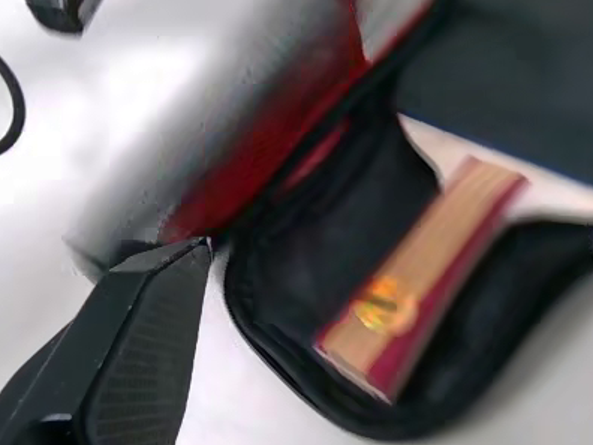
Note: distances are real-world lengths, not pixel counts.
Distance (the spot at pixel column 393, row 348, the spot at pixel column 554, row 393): 5.5 centimeters
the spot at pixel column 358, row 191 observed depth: 24.7 centimeters
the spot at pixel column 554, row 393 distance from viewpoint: 19.1 centimeters
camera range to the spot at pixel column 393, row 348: 20.3 centimeters
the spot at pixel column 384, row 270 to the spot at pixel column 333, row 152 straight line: 6.4 centimeters
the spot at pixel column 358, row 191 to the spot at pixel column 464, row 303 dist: 6.6 centimeters
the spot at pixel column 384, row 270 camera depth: 22.2 centimeters
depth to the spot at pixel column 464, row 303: 21.1 centimeters
